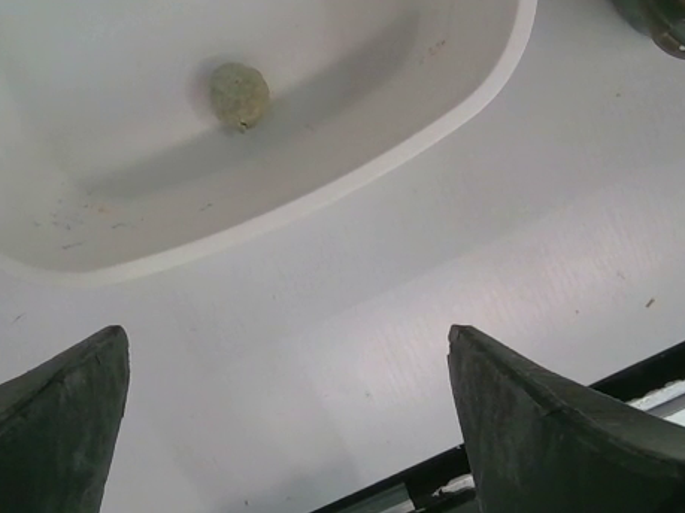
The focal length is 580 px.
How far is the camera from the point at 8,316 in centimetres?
32.1

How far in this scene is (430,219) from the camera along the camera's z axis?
13.27 inches

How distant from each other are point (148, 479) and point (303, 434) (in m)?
0.10

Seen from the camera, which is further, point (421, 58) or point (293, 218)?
point (421, 58)

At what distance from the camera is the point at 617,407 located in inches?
3.70

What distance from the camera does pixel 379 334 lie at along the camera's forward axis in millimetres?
347

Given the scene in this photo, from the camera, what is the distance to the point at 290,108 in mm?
315

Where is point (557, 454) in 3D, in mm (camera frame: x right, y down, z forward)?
(33, 30, 91)

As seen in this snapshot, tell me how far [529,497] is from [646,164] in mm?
296

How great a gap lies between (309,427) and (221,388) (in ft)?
0.19

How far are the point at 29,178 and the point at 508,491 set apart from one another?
0.950ft

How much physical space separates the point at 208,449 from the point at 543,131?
27.1cm

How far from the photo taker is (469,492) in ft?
1.22

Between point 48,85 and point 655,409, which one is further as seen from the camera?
point 655,409

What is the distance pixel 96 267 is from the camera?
0.25 metres

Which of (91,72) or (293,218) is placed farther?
(91,72)

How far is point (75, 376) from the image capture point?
4.22 inches

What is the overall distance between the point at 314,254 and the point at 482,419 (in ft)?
0.71

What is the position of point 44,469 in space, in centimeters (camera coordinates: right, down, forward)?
(-5.0, 3.6, 9.3)

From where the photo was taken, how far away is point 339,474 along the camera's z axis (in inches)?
14.27

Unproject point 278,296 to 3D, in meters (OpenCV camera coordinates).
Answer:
(-0.038, 0.023, 0.336)

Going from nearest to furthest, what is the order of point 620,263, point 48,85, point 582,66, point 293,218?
point 293,218 < point 48,85 < point 582,66 < point 620,263

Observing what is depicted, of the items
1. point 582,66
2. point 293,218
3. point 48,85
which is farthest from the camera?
point 582,66
